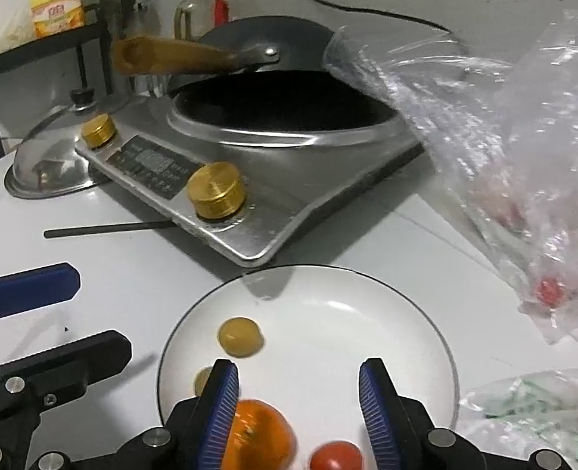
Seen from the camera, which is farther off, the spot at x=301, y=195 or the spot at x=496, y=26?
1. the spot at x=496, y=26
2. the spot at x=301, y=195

1

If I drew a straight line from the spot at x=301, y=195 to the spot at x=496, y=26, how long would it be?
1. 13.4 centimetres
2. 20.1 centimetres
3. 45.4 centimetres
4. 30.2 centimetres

3

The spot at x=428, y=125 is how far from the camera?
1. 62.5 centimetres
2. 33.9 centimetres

2

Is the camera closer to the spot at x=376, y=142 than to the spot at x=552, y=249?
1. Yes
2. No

2

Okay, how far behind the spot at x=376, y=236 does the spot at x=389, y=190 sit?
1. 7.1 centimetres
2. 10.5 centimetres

1

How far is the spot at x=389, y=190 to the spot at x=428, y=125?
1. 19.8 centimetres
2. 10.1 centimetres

2

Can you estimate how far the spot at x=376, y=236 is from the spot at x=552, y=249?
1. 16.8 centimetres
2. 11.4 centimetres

1

